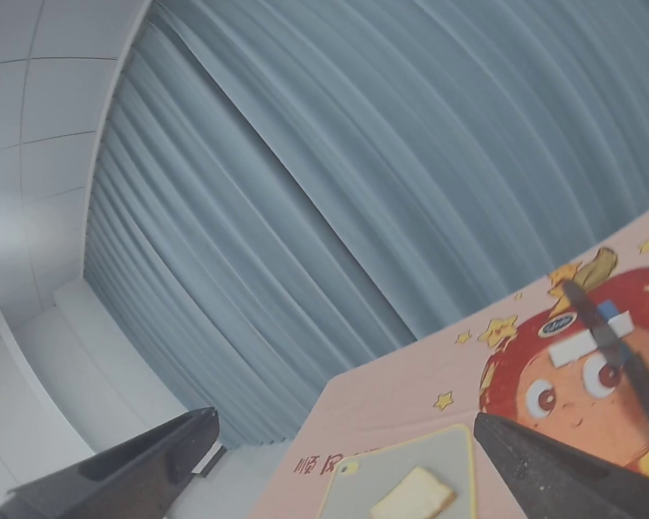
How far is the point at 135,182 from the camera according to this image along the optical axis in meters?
1.70

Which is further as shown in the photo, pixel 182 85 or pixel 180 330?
pixel 180 330

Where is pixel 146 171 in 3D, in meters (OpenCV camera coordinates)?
(-1.164, -0.587, 1.601)

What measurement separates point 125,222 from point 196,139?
3.863 feet

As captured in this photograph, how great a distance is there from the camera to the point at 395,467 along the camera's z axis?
32.5 cm

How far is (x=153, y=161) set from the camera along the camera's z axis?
1534mm

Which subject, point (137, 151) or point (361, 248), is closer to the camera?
point (361, 248)

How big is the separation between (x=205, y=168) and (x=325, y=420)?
1.32 meters

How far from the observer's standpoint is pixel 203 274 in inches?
66.56

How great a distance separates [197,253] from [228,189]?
525 mm

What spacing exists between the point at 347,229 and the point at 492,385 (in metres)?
0.85

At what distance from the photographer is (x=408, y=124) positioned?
2.943 feet

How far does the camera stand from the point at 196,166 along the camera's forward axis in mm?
1388

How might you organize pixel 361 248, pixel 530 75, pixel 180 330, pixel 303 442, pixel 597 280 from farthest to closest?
pixel 180 330
pixel 361 248
pixel 530 75
pixel 303 442
pixel 597 280

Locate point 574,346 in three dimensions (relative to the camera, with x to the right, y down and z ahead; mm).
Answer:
(316, 106, 253)

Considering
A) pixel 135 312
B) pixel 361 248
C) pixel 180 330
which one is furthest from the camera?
pixel 135 312

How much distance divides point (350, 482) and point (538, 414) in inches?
11.88

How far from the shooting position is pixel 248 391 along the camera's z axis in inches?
79.60

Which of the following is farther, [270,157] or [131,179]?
[131,179]

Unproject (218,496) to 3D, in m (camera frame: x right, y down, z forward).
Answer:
(-1.083, 2.264, 2.013)

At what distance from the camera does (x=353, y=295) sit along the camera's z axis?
123.2cm

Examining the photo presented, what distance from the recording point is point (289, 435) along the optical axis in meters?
2.06

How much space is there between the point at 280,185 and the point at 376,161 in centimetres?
42.2
